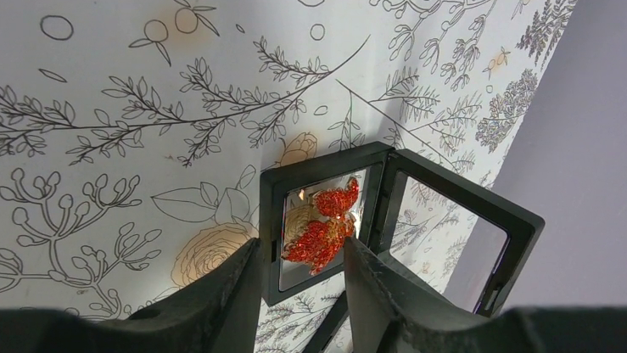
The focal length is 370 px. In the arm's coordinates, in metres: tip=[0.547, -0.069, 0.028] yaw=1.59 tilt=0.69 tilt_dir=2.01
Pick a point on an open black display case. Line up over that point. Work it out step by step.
Open black display case: pixel (392, 185)
Where the gripper would land: (298, 238)
Offset right in the picture ≈ 0.056 m
Offset up in the picture ≈ 0.003 m
Picture right, in the arm's axes = (cos(yaw), sin(yaw)) = (cos(1.59), sin(1.59)) = (-0.019, 1.000)
Picture up, in the arm's axes = (-sin(yaw), cos(yaw)) = (-1.000, -0.019)
Move = offset right × picture right + offset up × picture up = 0.056 × (-0.019, 1.000) + 0.003 × (-1.000, -0.019) = (-0.004, 0.056) m
Goal = tip + move = (0.547, -0.069) + (-0.004, 0.056) = (0.543, -0.013) m
Length of the move = √((-0.004)² + 0.056²) = 0.056 m
Already lined up (within 0.02 m)? 0.056 ≥ 0.02, so no
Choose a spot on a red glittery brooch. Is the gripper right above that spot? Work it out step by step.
Red glittery brooch: pixel (322, 226)
Where the gripper would land: (298, 238)
Offset right in the picture ≈ 0.013 m
Offset up in the picture ≈ 0.000 m
Picture right, in the arm's axes = (cos(yaw), sin(yaw)) = (cos(1.59), sin(1.59)) = (-0.019, 1.000)
Picture up, in the arm's axes = (-sin(yaw), cos(yaw)) = (-1.000, -0.019)
Move = offset right × picture right + offset up × picture up = 0.013 × (-0.019, 1.000) + 0.000 × (-1.000, -0.019) = (0.000, 0.013) m
Goal = tip + move = (0.547, -0.069) + (0.000, 0.013) = (0.547, -0.056) m
Length of the move = √(0.000² + 0.013²) = 0.013 m
Lined up (within 0.02 m)? 0.013 < 0.02, so yes
